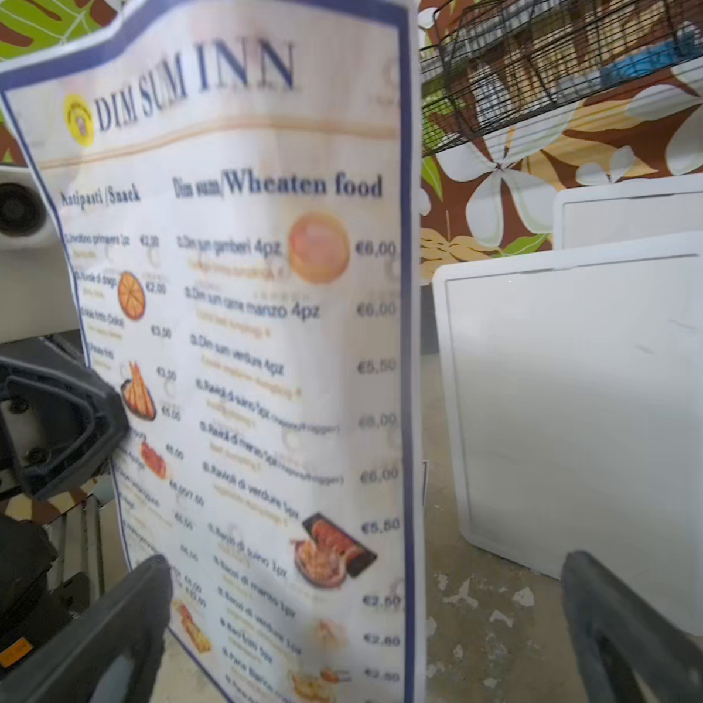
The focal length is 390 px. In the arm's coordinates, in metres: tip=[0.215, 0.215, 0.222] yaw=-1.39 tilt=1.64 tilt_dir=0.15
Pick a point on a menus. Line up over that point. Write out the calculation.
Menus: pixel (217, 133)
Going straight down, the gripper lands at: (367, 575)
Gap right in the picture ≈ 0.002 m
Gap up in the picture ≈ 0.013 m
Picture right, in the arm's axes = (cos(yaw), sin(yaw)) = (cos(-1.39), sin(-1.39)) = (0.180, -0.984)
Picture up, in the arm's axes = (-sin(yaw), cos(yaw)) = (0.984, 0.180)
Move = gap right * picture right + gap up * picture up = 0.002 * (0.180, -0.984) + 0.013 * (0.984, 0.180) = (0.013, 0.000) m
New position = tip + move = (0.215, 0.215) + (0.013, 0.000) = (0.228, 0.215) m
Length of the move = sqrt(0.013^2 + 0.000^2) = 0.013 m
Lined up already (within 0.02 m)? 0.013 < 0.02, so yes
